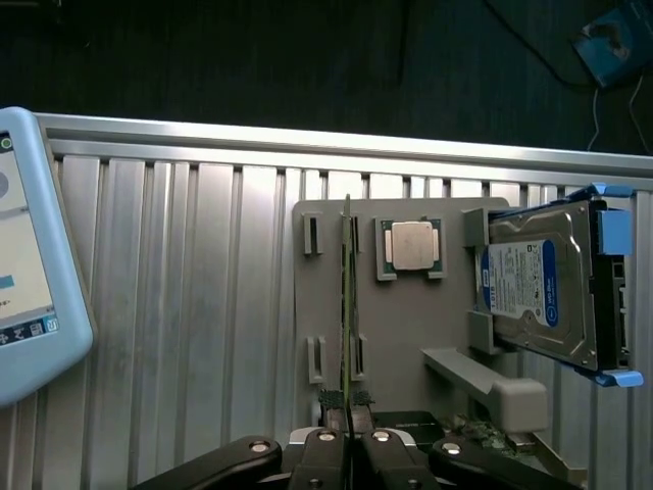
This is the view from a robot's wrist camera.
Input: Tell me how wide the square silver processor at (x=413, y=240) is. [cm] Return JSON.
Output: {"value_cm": 5.0}
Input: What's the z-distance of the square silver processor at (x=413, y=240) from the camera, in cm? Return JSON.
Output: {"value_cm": 36.1}
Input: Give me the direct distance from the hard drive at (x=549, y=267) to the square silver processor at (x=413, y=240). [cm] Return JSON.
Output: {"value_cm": 11.9}
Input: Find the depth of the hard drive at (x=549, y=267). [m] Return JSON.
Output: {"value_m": 0.268}
